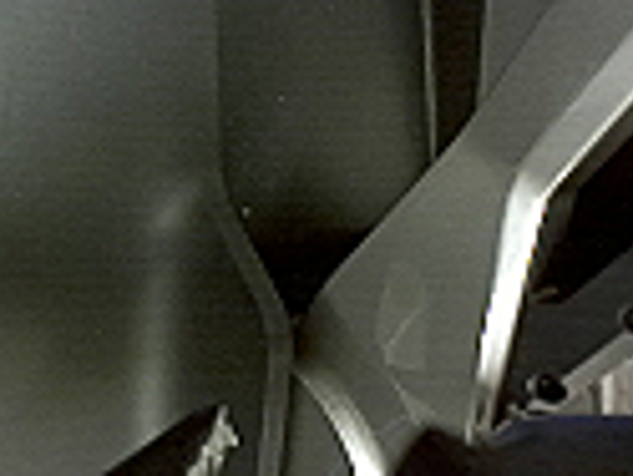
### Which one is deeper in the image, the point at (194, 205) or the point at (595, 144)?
The point at (194, 205)

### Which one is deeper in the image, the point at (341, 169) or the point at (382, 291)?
The point at (341, 169)

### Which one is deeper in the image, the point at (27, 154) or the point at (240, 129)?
The point at (240, 129)

